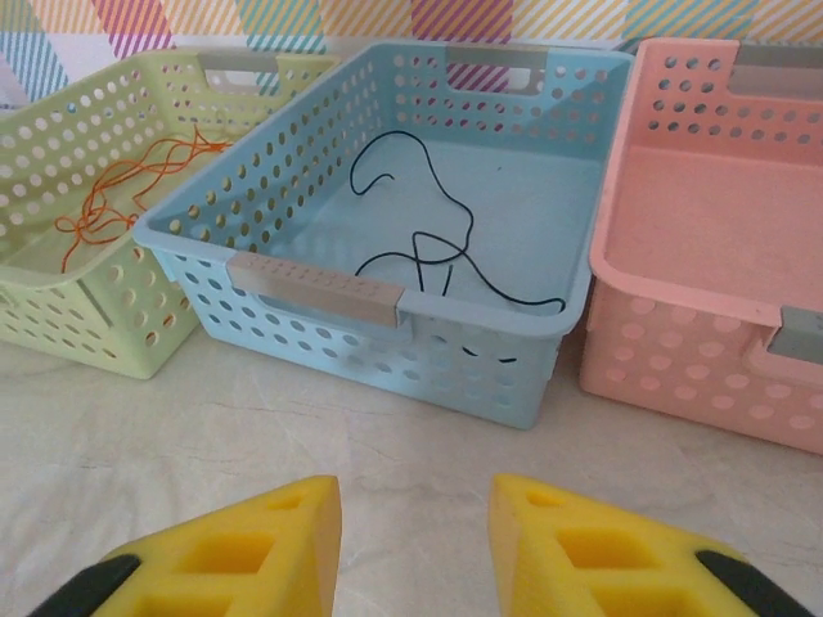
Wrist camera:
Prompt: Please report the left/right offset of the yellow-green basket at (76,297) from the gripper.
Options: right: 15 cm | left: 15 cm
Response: left: 15 cm

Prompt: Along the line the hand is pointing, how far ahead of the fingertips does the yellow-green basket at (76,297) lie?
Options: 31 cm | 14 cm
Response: 14 cm

